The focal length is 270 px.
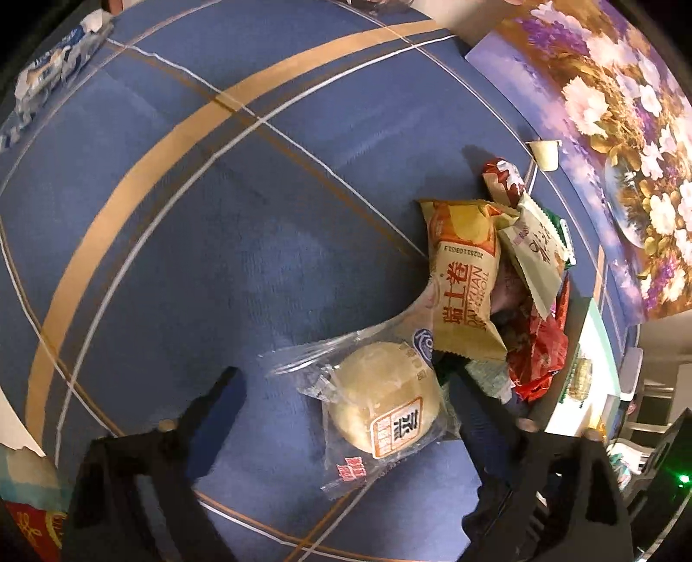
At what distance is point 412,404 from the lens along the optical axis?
0.101 meters

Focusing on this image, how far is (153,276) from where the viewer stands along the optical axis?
11.8 centimetres

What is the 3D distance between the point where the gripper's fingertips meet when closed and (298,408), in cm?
3.7

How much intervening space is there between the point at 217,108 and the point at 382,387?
19.6cm

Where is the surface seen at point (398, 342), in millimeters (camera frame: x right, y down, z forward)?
(24, 20, 113)

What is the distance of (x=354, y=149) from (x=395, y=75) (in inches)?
4.43

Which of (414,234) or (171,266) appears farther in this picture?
(414,234)

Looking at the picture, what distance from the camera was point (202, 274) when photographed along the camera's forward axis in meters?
0.126

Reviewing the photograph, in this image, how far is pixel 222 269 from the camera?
0.426ft

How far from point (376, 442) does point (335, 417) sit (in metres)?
0.021

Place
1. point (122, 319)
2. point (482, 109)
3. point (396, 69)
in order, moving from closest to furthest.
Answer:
1. point (122, 319)
2. point (396, 69)
3. point (482, 109)

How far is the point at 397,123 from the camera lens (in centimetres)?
17.0

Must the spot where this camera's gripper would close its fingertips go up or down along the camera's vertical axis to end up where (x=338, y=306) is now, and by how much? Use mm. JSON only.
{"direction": "up", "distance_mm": 29}

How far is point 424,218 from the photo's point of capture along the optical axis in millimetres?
165

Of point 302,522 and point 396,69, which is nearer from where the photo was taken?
point 302,522

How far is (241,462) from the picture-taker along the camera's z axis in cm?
12.3

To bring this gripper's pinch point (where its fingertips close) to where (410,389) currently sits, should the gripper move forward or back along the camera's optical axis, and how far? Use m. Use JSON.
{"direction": "back", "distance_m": 0.028}

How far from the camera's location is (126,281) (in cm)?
11.2

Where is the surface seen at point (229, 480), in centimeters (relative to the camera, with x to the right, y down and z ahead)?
(-6.9, 11.0, 11.9)

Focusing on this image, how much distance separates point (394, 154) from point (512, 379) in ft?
0.572

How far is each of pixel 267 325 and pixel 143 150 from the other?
0.473 ft

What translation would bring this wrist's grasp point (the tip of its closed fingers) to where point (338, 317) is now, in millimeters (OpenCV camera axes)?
(-3, -23, 15)

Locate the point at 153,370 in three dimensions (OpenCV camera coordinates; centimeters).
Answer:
(-10.5, 4.1, 11.4)

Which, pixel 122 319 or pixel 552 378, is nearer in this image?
pixel 122 319

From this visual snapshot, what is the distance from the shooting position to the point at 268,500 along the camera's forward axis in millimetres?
124

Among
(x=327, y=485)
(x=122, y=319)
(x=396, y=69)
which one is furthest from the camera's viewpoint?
(x=396, y=69)

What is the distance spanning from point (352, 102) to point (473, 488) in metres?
0.333
